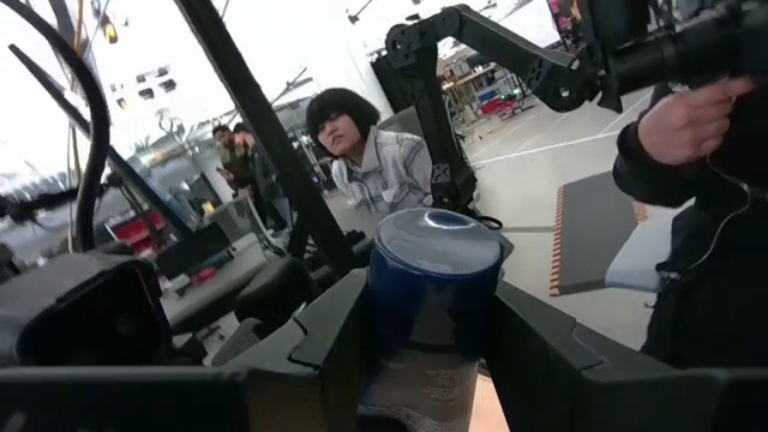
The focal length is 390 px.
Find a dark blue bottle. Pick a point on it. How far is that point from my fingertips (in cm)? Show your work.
Where the fingertips would meet: pixel (423, 287), depth ≈ 11.0 cm
Dark blue bottle: pixel (436, 258), depth ≈ 8.3 cm
Ahead = object depth − fingertip depth = 8.3 − 11.0 = -2.7 cm
Right of the fingertips ≈ 0.0 cm
Down from the fingertips ≈ -1.1 cm
Distance = √(ahead² + right² + down²) = √((-2.7)² + 0.0² + (-1.1)²) = 2.9 cm
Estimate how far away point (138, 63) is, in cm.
374.7
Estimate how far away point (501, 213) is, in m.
3.122
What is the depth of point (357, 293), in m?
0.089
